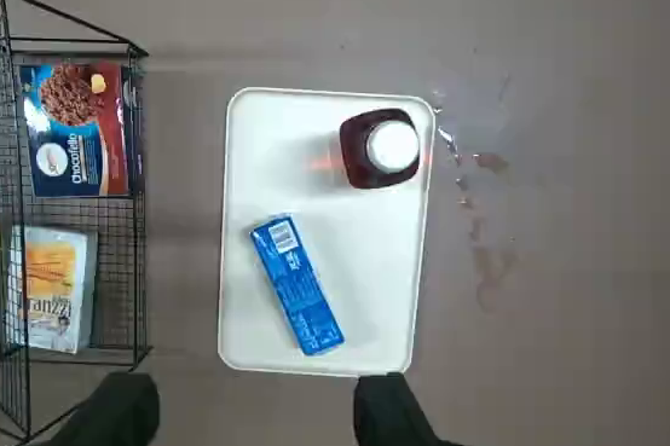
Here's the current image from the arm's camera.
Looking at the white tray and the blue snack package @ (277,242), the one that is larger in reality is the white tray.
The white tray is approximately 10.4in in width.
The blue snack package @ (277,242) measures 2.0in across.
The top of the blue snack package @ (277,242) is 2.5in above the table.
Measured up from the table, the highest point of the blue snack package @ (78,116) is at 2.4in.
